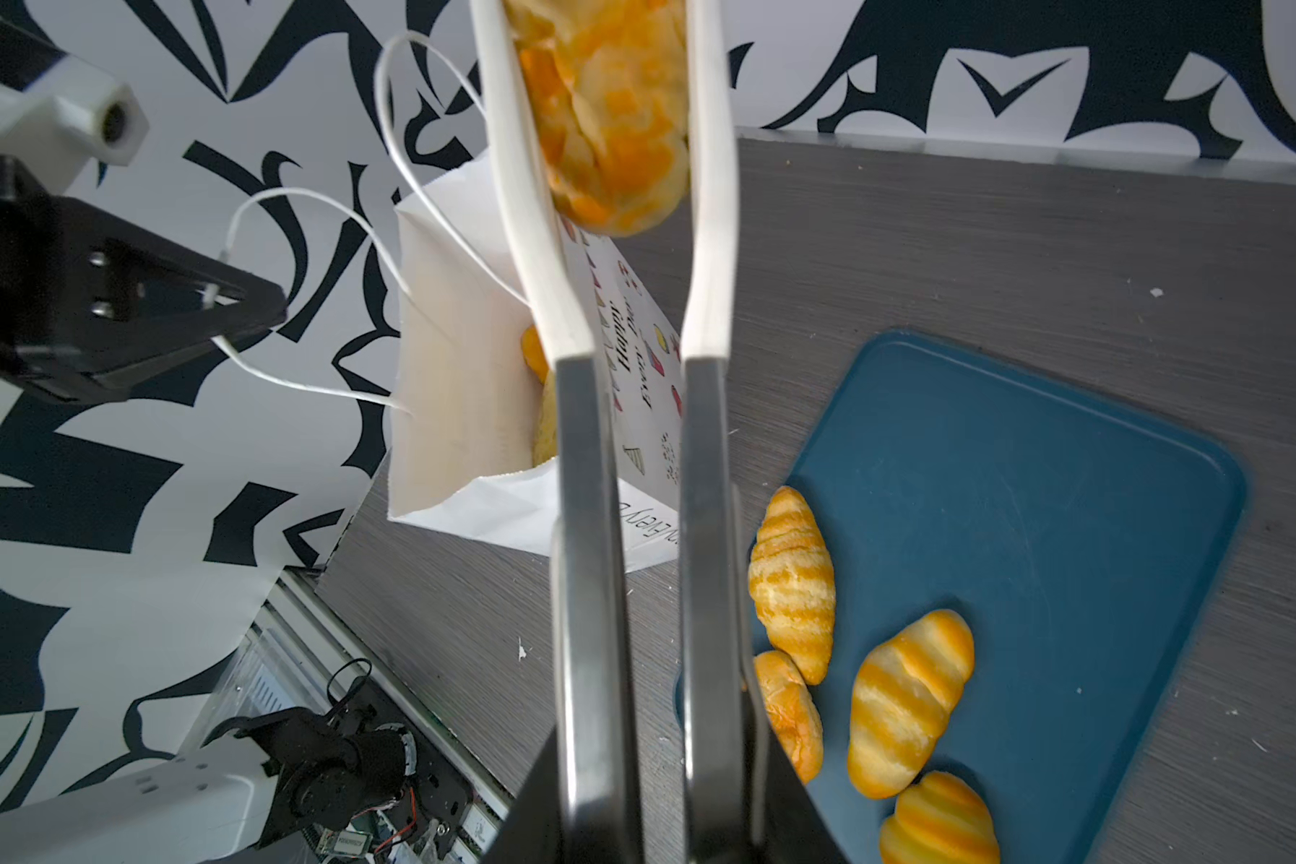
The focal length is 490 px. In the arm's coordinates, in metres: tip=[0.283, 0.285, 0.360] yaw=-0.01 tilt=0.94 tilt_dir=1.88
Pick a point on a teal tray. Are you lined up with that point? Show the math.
Teal tray: at (1013, 488)
Where the gripper would land, going straight down: (656, 716)
Offset right in the picture ≈ 0.156 m
Offset up in the picture ≈ 0.122 m
Picture right, in the arm's axes = (cos(yaw), sin(yaw)) = (cos(-0.01), sin(-0.01)) = (1.000, -0.010)
Picture up, in the arm's axes = (-sin(yaw), cos(yaw)) = (0.010, 1.000)
Move = offset right × picture right + offset up × picture up = 0.156 × (1.000, -0.010) + 0.122 × (0.010, 1.000) = (0.157, 0.120) m
Goal = tip + move = (0.283, 0.285) + (0.157, 0.120) = (0.440, 0.405) m
Distance to move = √(0.157² + 0.120²) = 0.198 m
Lined up (within 0.02 m)? 0.198 ≥ 0.02, so no
